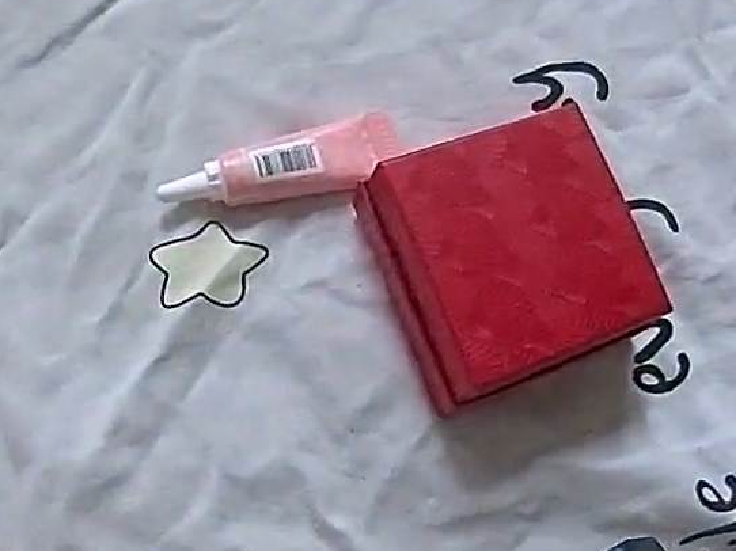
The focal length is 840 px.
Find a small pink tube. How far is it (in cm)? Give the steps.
Position in the image: (314, 162)
Endpoints: (171, 201), (396, 140)
Size in the image = √((396 - 171)² + (201 - 140)²) = 233 px
Physical size ≈ 7.3 cm
Depth = focal length × physical size / size in the image = 840 × 7.3 / 233 = 26.3 cm
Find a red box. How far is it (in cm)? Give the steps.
Position in the image: (509, 253)
Endpoints: (459, 137), (557, 366)
Size in the image = √((557 - 459)² + (366 - 137)²) = 249 px
Physical size ≈ 6.8 cm
Depth = focal length × physical size / size in the image = 840 × 6.8 / 249 = 22.9 cm
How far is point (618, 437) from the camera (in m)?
0.237
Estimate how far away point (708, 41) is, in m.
0.271
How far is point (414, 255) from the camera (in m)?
0.219
